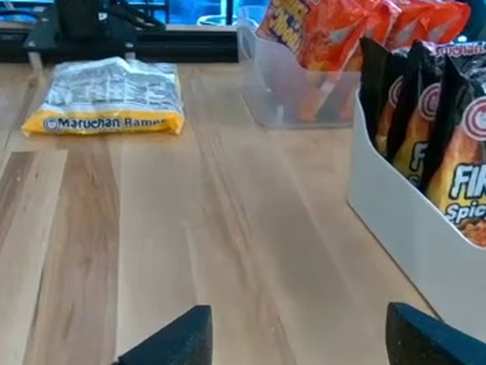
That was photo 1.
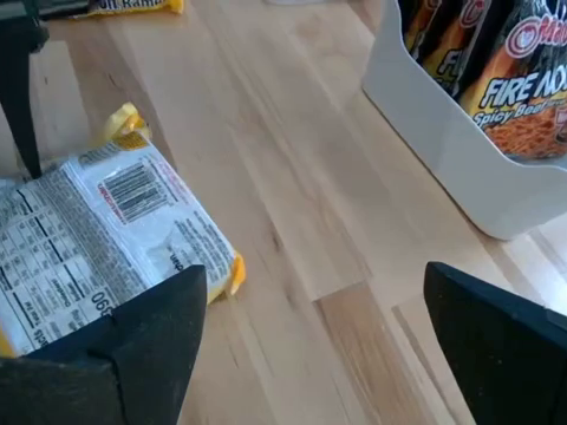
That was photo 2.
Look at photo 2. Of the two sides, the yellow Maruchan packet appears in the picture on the left.
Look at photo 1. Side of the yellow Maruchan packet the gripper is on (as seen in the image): right
